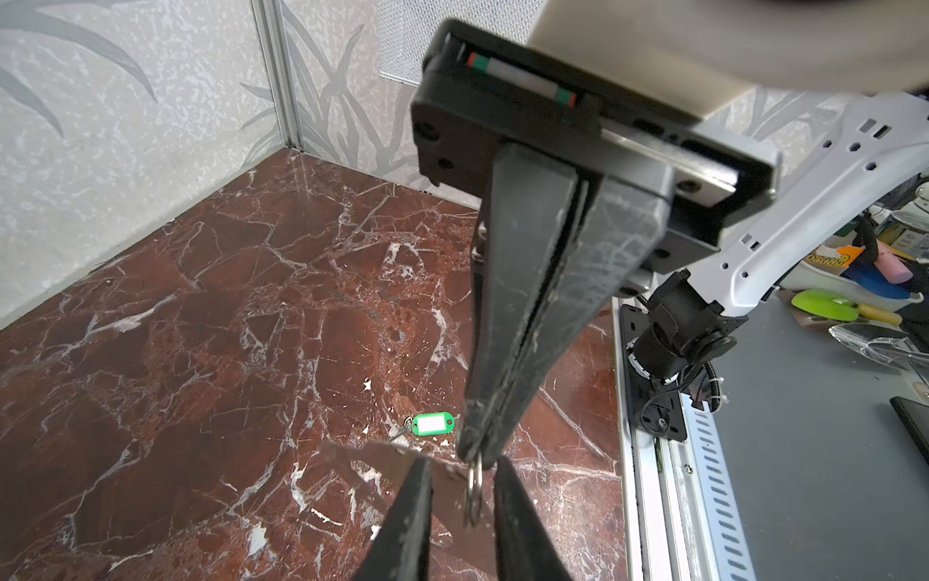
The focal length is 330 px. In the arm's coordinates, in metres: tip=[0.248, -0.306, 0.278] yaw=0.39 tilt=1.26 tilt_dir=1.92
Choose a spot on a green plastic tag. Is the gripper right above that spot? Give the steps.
Green plastic tag: at (430, 424)
Going straight down, the gripper lands at: (460, 478)
Gap right in the image ≈ 0.003 m
Gap up in the image ≈ 0.132 m
Image right, in the arm's axes = (cos(yaw), sin(yaw)) = (cos(0.39), sin(0.39)) = (0.925, 0.380)
Image up, in the arm's axes = (-sin(yaw), cos(yaw)) = (-0.380, 0.925)
Move = gap right * image right + gap up * image up = 0.003 * (0.925, 0.380) + 0.132 * (-0.380, 0.925) = (-0.047, 0.123) m
Goal = tip + move = (0.248, -0.306) + (-0.047, 0.123) = (0.201, -0.183) m
Length of the move = sqrt((-0.047)^2 + 0.123^2) = 0.132 m
Lined up (within 0.02 m)? 0.132 >= 0.02, so no
